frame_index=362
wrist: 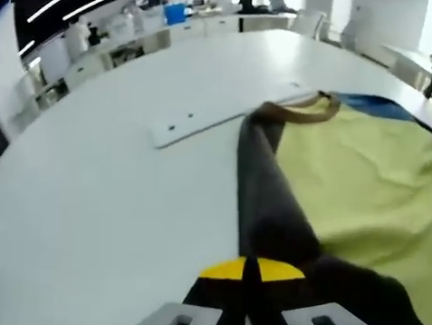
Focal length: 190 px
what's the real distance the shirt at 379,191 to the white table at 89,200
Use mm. Around 331 mm, point to point.
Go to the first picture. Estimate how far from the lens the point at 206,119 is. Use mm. Close to 260 mm.
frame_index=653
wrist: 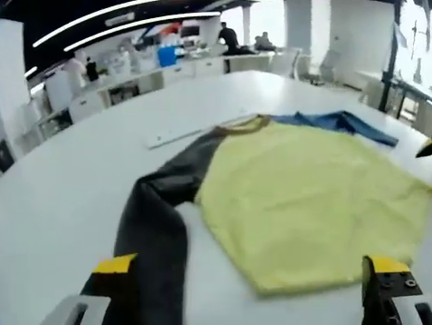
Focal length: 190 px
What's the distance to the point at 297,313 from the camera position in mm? Its depth is about 124 mm.
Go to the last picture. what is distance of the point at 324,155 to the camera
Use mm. 308 mm, roughly.
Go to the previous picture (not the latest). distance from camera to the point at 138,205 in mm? The point at 138,205 sits about 181 mm away.
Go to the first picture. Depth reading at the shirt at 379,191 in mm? That's 146 mm.
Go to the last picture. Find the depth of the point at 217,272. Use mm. The camera is 175 mm from the point at 217,272.
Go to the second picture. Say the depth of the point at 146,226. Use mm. The camera is 228 mm from the point at 146,226.
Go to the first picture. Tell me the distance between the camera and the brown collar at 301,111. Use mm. It's 249 mm away.
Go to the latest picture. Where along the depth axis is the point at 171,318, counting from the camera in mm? Estimated at 135 mm.
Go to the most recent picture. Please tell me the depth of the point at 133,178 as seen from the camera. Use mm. About 324 mm from the camera.
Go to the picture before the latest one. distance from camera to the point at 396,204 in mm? 130 mm from the camera.
